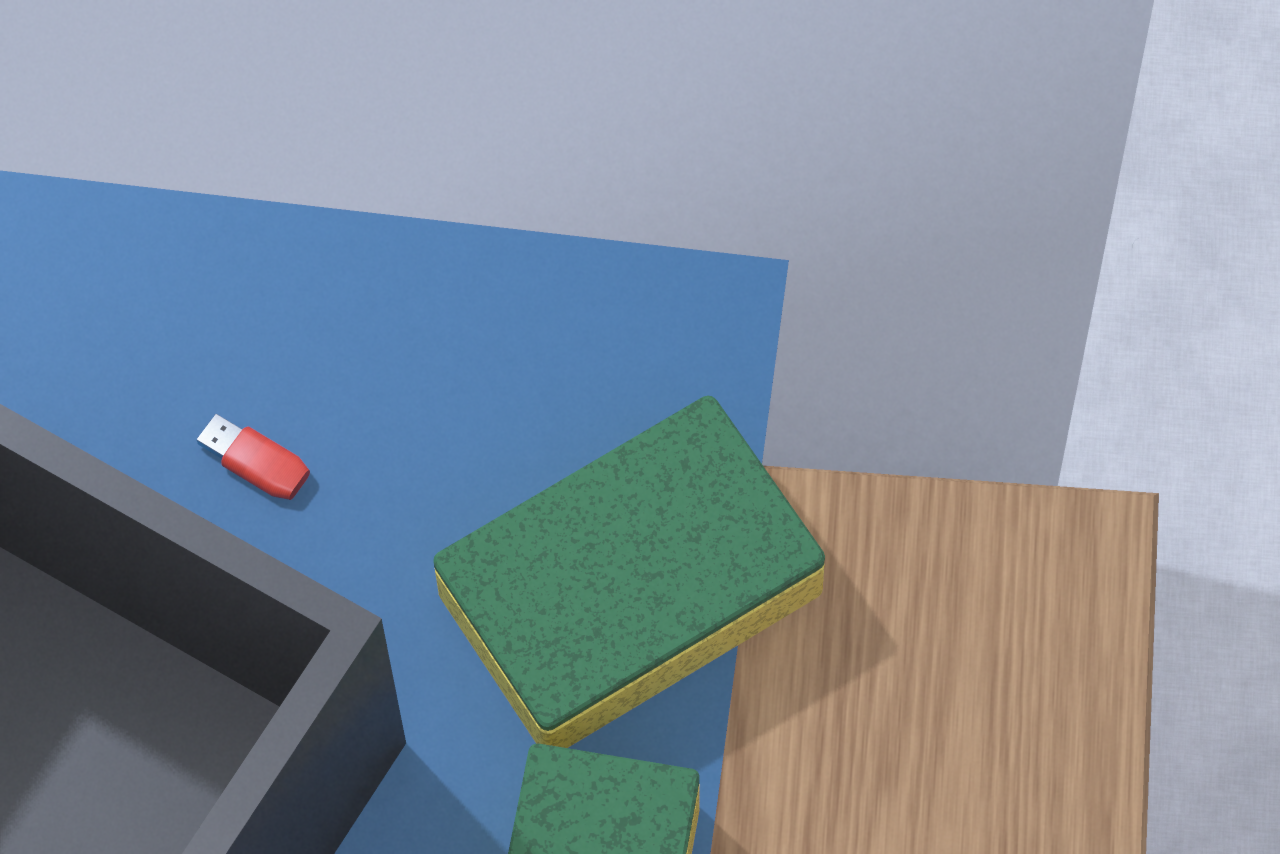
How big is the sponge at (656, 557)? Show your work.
Real span ≈ 11.7 cm
Edge pixels: (483, 661), (776, 485)
Span in pixels = √((776 - 483)² + (661 - 485)²) = 342 px
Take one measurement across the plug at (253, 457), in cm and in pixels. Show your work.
Real span ≈ 4.1 cm
Edge pixels: (205, 428), (301, 486)
Span in pixels = √((301 - 205)² + (486 - 428)²) = 112 px
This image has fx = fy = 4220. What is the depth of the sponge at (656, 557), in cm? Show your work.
Distance from the camera = focal length · real span / span in pixels = 4220 · 11.7 / 342 = 144.4 cm
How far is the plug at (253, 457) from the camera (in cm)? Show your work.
Distance from the camera = focal length · real span / span in pixels = 4220 · 4.1 / 112 = 154.5 cm
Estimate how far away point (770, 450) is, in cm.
230.8
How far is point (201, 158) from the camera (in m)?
2.037
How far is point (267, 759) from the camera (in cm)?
131.3
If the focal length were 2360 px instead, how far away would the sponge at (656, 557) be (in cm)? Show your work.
Distance from the camera = focal length · real span / span in pixels = 2360 · 11.7 / 342 = 80.7 cm
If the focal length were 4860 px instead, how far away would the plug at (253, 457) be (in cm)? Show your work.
Distance from the camera = focal length · real span / span in pixels = 4860 · 4.1 / 112 = 177.9 cm
